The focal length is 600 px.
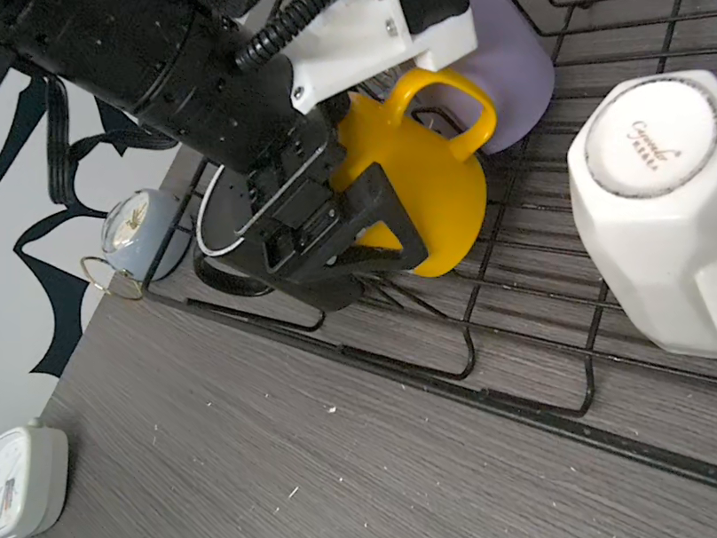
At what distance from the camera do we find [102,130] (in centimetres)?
76.9

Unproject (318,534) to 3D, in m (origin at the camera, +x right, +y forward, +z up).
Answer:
(-0.023, 0.400, -0.162)

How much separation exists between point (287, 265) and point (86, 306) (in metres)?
0.594

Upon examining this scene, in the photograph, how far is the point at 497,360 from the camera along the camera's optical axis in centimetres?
35.9

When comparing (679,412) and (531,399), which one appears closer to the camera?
(679,412)

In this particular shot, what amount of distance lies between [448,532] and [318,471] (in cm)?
11.2

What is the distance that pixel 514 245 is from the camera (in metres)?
0.377

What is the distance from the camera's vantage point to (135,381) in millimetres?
615

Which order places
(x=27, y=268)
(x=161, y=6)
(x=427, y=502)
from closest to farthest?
(x=161, y=6) < (x=427, y=502) < (x=27, y=268)

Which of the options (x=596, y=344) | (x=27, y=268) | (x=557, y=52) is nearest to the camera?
(x=596, y=344)

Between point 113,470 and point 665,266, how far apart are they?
1.736 ft

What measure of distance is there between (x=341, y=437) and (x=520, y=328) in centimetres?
14.6

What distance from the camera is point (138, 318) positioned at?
65.6 cm

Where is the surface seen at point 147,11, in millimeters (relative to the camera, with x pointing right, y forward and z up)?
(-76, 233, 90)

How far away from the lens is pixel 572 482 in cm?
30.3

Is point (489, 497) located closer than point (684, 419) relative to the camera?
No

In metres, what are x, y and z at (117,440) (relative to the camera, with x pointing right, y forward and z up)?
(-0.218, 0.594, -0.149)

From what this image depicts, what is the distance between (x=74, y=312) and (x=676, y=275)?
0.746 metres

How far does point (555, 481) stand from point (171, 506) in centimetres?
32.6

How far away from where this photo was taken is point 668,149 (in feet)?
0.632

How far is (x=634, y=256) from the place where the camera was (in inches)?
7.99

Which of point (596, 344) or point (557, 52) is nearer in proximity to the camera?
point (596, 344)

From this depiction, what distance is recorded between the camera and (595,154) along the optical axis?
208mm
